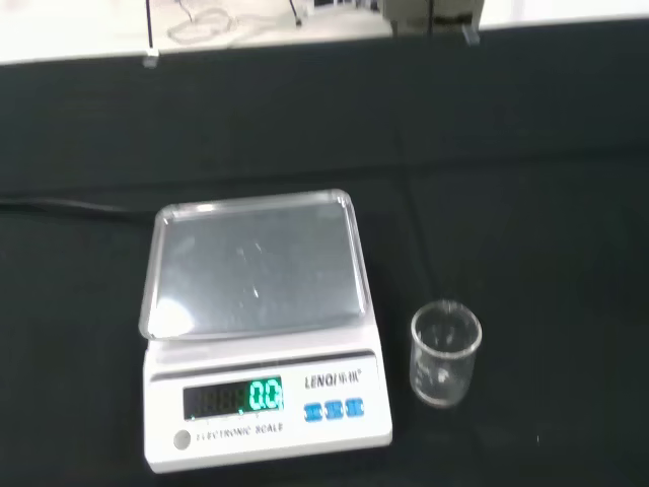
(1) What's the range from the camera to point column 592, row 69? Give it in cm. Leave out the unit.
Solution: 87.4
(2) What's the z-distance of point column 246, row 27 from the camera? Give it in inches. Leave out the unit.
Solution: 103.9
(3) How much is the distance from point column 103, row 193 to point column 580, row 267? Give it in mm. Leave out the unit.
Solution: 523
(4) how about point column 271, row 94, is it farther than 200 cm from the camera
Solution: nope
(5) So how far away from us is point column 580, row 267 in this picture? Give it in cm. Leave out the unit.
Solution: 61.2
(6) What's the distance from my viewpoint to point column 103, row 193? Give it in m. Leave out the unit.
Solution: 0.719
